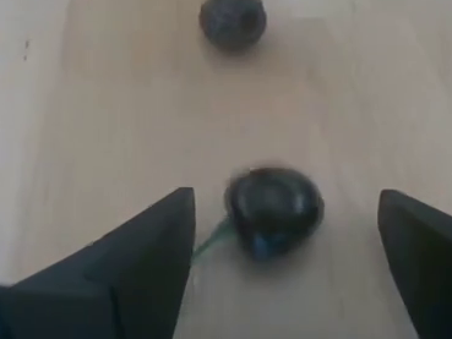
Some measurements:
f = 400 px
Judging by the image, how wide do you think the dark berry at pixel column 274, row 211 is?
About 2.3 centimetres.
I want to know how far the dark berry at pixel column 274, row 211 is from the camera.
It's about 9.4 centimetres away.
